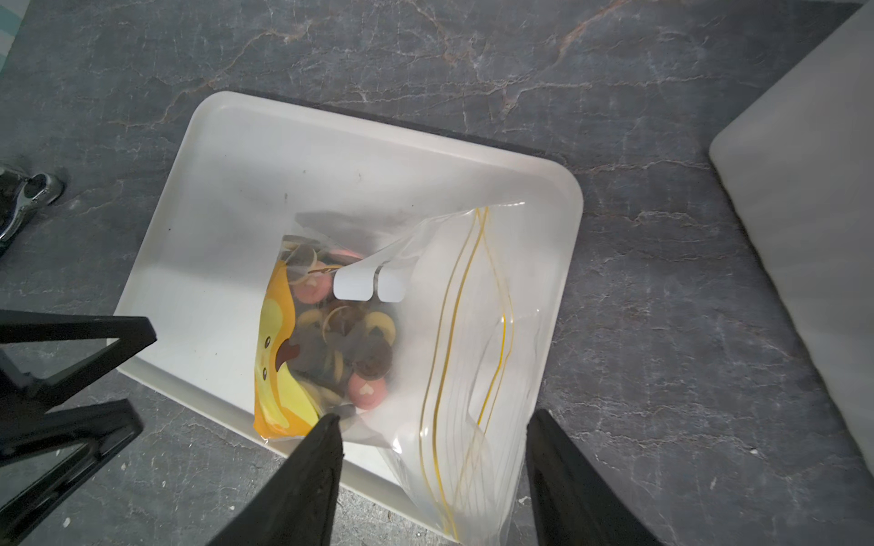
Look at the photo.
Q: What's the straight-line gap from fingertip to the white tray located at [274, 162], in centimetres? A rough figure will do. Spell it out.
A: twenty-nine centimetres
